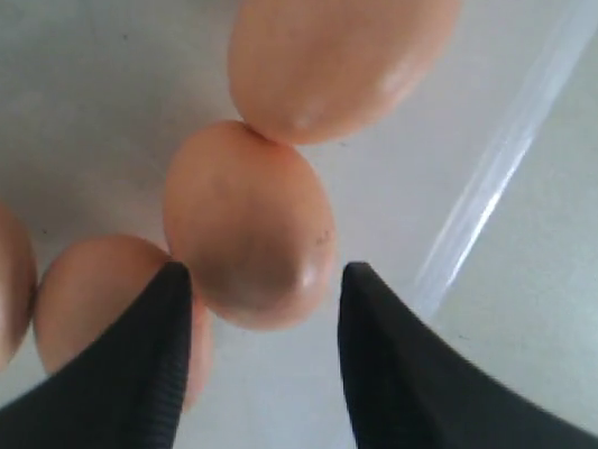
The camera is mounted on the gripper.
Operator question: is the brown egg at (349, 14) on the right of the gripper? yep
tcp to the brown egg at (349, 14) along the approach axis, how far around 0.8 centimeters
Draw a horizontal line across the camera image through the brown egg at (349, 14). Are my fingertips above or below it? below
